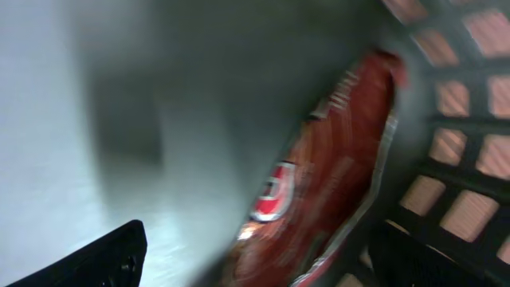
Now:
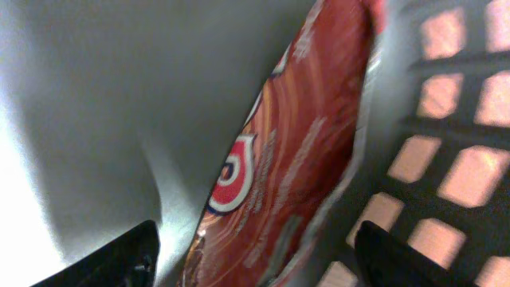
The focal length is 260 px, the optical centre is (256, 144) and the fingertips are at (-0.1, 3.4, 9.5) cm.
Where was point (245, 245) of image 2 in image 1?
[280, 249]
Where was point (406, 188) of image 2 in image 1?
[414, 217]
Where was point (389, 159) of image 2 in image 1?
[401, 190]
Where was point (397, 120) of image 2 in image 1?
[411, 160]
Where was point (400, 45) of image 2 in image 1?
[420, 99]
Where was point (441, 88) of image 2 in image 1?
[451, 139]
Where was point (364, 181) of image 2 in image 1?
[379, 208]
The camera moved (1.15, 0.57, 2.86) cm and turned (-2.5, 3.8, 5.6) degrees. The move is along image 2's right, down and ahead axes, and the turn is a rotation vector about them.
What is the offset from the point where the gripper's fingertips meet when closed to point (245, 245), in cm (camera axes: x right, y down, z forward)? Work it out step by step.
Same point in image 1: (280, 249)
Lens distortion: small
Without the rotation = (280, 249) rotated by (2.5, -3.8, -5.6) degrees = (272, 234)
Parallax in x = 272 - 245 = 27 px
Pixels from centre = 272 - 256 = 16 px
Depth = (focal length × move right - pixels from centre × move ahead) / parallax = (260 × 1.15 - 16 × 2.86) / 27 = (299 - 45.76) / 27 = 253.24 / 27 = 9.4 cm
Right of the camera = (x - centre x) × depth / focal length = (245 - 256) × 9.4 / 260 = -0.4 cm
Down from the camera = (y - centre y) × depth / focal length = (245 - 144) × 9.4 / 260 = 3.7 cm
From the fingertips = (right, down, depth) - fingertips = (-0.4, 3.7, 9.4) - (-0.1, 3.4, 9.5) = (-0.3, 0.3, -0.1) cm
Is that point where the fingertips would close? yes
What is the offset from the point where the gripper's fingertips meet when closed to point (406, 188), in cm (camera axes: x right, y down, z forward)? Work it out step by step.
Same point in image 1: (414, 217)
Lens distortion: small, but the point shifts too little to triangulate reliably
Depth by eye ≈ 10.8 cm
Right of the camera = (x - centre x) × depth / focal length = (406 - 256) × 10.8 / 260 = 6.2 cm
Down from the camera = (y - centre y) × depth / focal length = (188 - 144) × 10.8 / 260 = 1.8 cm
From the fingertips = (right, down, depth) - fingertips = (6.2, 1.8, 10.8) - (-0.1, 3.4, 9.5) = (6.3, -1.6, 1.3) cm
Is that point where the fingertips would close? no
